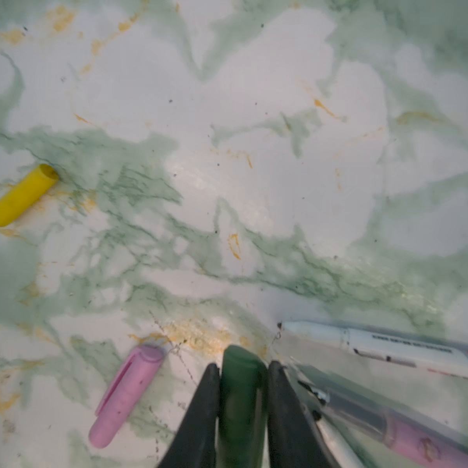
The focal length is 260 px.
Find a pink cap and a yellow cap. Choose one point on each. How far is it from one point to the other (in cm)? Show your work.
Pink cap: at (140, 366), depth ≈ 13.0 cm
Yellow cap: at (26, 192), depth ≈ 14.0 cm
Difference in the image plane ≈ 10.5 cm
Depth difference = 14.0 - 13.0 = 1.0 cm
Total distance = sqrt(difference in the image plane^2 + depth difference^2) = sqrt(10.5^2 + 1.0^2) = 10.5 cm
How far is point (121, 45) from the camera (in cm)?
13.5
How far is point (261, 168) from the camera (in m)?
0.125
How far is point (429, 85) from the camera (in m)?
0.110
